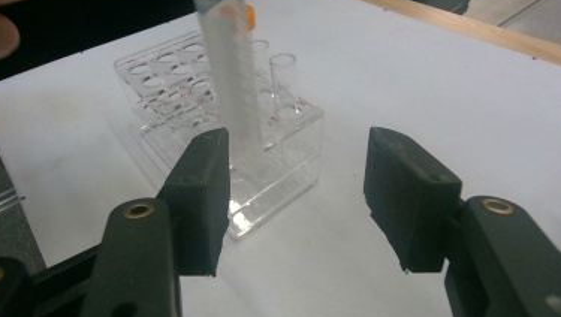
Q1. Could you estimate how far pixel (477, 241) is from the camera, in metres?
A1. 0.065

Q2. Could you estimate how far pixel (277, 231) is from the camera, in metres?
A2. 0.229

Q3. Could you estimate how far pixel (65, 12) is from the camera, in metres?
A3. 0.567

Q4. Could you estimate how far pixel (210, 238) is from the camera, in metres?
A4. 0.078

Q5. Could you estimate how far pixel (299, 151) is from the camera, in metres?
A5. 0.236

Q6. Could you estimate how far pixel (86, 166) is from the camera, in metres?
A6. 0.277

